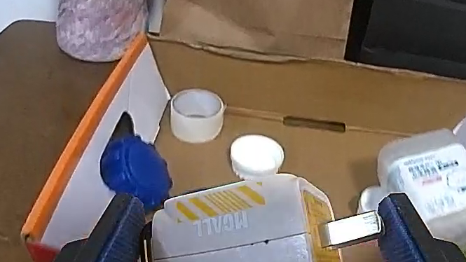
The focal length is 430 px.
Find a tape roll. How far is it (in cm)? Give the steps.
Pixel: (193, 111)
Opposite edges: (170, 116), (223, 116)
Size in the image = 223 - 170 = 53 px
Physical size ≈ 4.3 cm
Distance = focal length * physical size / size in the image = 430 * 4.3 / 53 = 34.9 cm
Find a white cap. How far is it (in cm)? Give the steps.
Pixel: (256, 155)
Opposite edges: (231, 158), (283, 153)
Size in the image = sqrt((283 - 231)^2 + (158 - 153)^2) = 52 px
Physical size ≈ 4.1 cm
Distance = focal length * physical size / size in the image = 430 * 4.1 / 52 = 33.9 cm
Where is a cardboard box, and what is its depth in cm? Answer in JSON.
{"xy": [330, 113], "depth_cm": 39.1}
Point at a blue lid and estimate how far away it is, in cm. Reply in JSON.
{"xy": [131, 167], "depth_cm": 26.1}
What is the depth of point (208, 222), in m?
0.094
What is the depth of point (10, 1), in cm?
52.2
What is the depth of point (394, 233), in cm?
9.4
